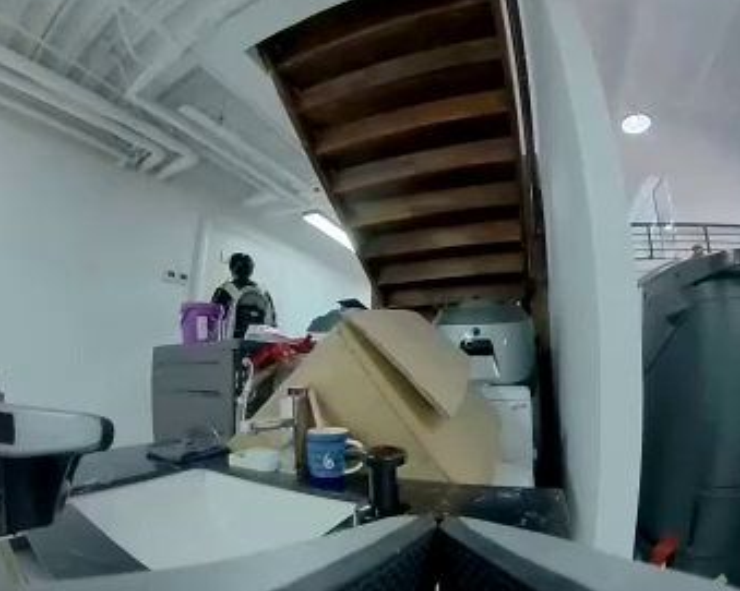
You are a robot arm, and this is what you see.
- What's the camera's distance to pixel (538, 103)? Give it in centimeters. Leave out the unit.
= 157.2
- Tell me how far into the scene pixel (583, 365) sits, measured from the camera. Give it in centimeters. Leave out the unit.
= 76.4
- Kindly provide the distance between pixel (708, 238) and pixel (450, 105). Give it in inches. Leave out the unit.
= 225.2
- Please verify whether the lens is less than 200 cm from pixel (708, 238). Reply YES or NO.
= NO
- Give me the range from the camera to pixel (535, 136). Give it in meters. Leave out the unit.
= 1.911
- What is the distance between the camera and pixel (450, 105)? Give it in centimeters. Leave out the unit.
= 167.2
